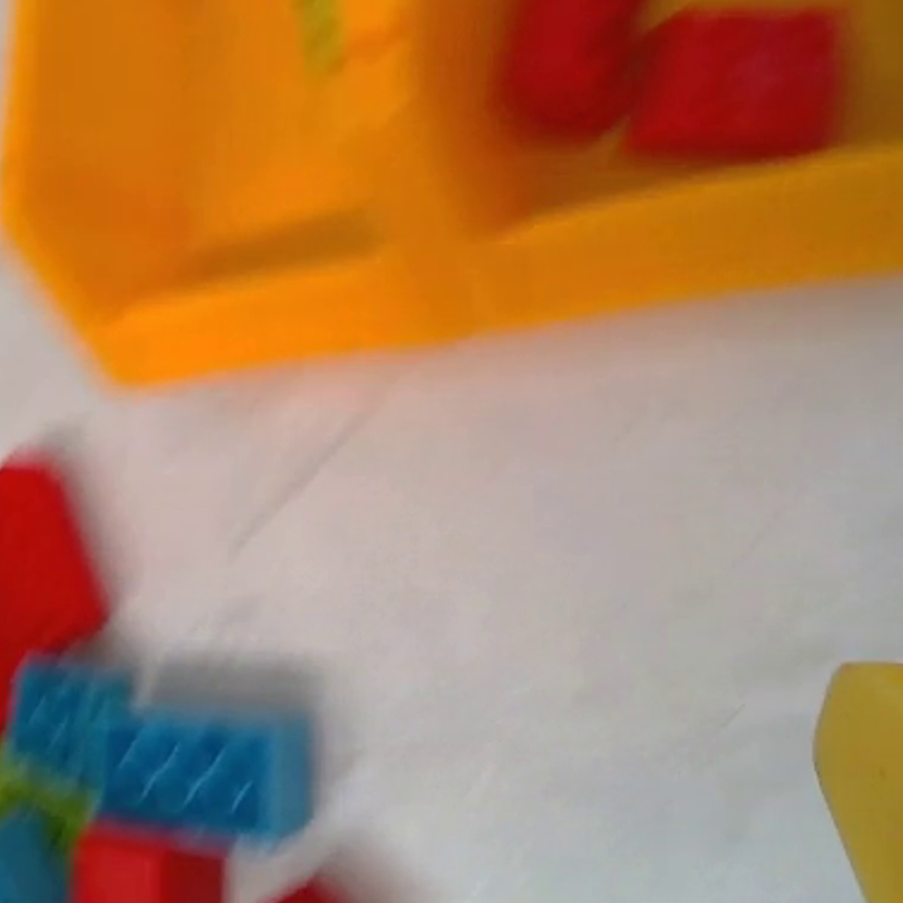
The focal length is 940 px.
Looking at this image, would you say the small red studded plastic brick at (x=568, y=73) sits more than 10 cm from the gripper's fingertips in a direct line?
yes
Which side should the gripper move toward to decrease its distance from the red block at (x=738, y=85)?
right
Where is the blue brick at (x=207, y=777) relative to the small red studded plastic brick at (x=568, y=73) in the image, left or right?
left
Which direction in the image, down or up, should the red block at (x=738, y=85) be moved toward the blue brick at (x=207, y=777)?
down
